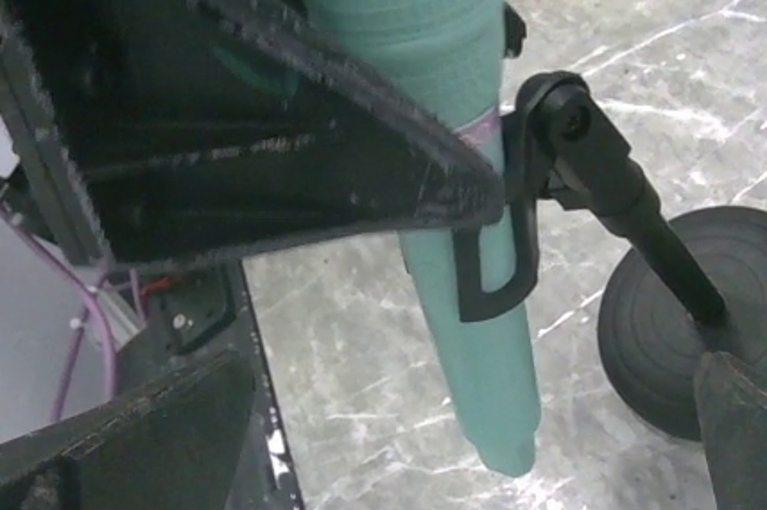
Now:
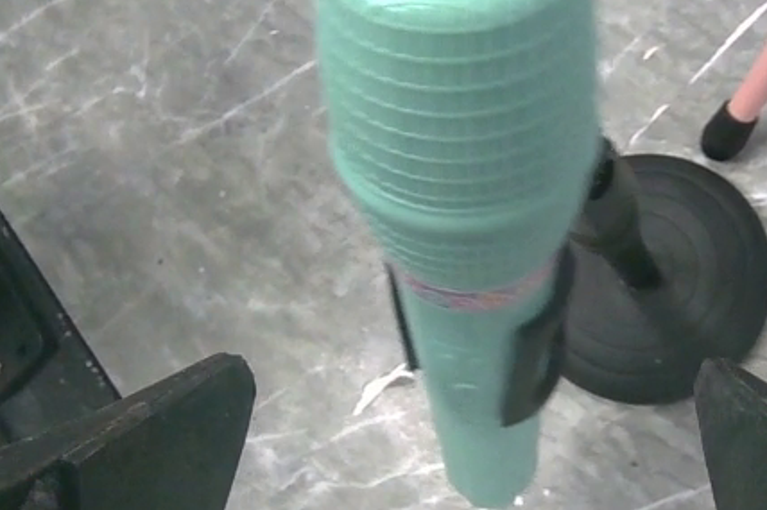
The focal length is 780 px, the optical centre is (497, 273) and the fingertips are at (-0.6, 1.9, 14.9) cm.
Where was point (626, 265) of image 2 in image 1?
[685, 292]
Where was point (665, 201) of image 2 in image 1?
[745, 246]
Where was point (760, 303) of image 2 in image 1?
out of view
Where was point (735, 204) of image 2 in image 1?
out of view
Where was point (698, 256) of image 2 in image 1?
[766, 301]
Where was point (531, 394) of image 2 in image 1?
[489, 291]
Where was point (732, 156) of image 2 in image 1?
out of view
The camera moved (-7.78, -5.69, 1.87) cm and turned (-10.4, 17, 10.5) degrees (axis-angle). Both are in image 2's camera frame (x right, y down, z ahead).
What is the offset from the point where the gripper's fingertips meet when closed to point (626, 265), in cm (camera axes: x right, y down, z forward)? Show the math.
Match in image 1: (685, 292)
Lens distortion: small
Without the rotation = (685, 292) rotated by (10.4, -17, -10.5) degrees = (439, 137)
Parallax in x = 439 - 626 = -187 px
Pixels from centre = 439 - 497 = -58 px
Depth = (focal length * move right - pixels from centre * move ahead) / parallax = (780 * (-7.78) - (-58) * 1.87) / (-187) = (-6068.4 - (-108.46)) / (-187) = -5959.94 / (-187) = 31.9 cm
Right of the camera = (x - centre x) * depth / focal length = (626 - 497) * 31.9 / 780 = 5.3 cm
Down from the camera = (y - centre y) * depth / focal length = (265 - 273) * 31.9 / 780 = -0.3 cm
Offset = (right, down, depth) - fingertips = (5.3, -0.3, 31.9) - (-0.6, 1.9, 14.9) = (5.9, -2.2, 17.0) cm
Would the fingertips close on that exact spot? no
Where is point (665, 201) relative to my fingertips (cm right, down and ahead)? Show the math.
Match in image 1: (745, 246)
Lens distortion: small
Without the rotation = (745, 246) rotated by (10.4, -17, -10.5) degrees = (488, 83)
Parallax in x = 488 - 665 = -177 px
Pixels from centre = 488 - 497 = -9 px
Depth = (focal length * move right - pixels from centre * move ahead) / parallax = (780 * (-7.78) - (-9) * 1.87) / (-177) = (-6068.4 - (-16.83)) / (-177) = -6051.57 / (-177) = 34.2 cm
Right of the camera = (x - centre x) * depth / focal length = (665 - 497) * 34.2 / 780 = 7.4 cm
Down from the camera = (y - centre y) * depth / focal length = (201 - 273) * 34.2 / 780 = -3.2 cm
Offset = (right, down, depth) - fingertips = (7.4, -3.2, 34.2) - (-0.6, 1.9, 14.9) = (8.0, -5.1, 19.3) cm
Would the fingertips close on that exact spot? no
